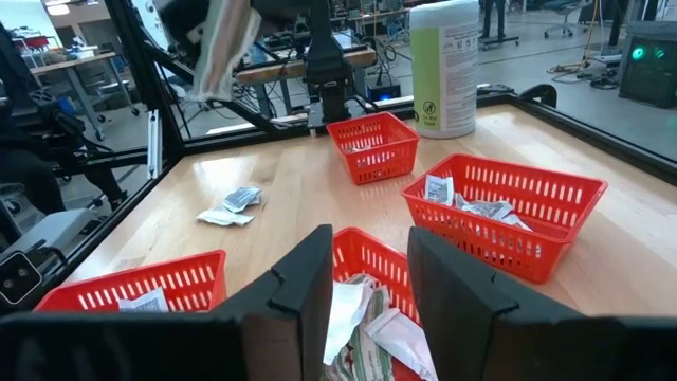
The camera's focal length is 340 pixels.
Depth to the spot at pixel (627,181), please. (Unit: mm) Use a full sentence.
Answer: The distance between the lens and the spot at pixel (627,181) is 399 mm.
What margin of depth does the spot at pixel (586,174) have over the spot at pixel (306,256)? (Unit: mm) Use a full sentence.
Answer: Taking the spot at pixel (306,256) as the reference, the spot at pixel (586,174) is farther away by 346 mm.
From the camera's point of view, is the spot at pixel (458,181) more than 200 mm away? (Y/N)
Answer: Y
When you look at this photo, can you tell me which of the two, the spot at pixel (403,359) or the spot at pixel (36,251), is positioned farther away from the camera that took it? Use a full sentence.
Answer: Comparing the spot at pixel (403,359) with the spot at pixel (36,251), the object at greater depth is the spot at pixel (36,251).
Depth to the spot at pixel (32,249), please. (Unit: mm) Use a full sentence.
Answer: Seen from the camera, the spot at pixel (32,249) lies at a depth of 383 mm.
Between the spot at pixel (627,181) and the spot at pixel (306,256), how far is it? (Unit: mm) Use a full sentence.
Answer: The direct distance between the spot at pixel (306,256) and the spot at pixel (627,181) works out to 470 mm.
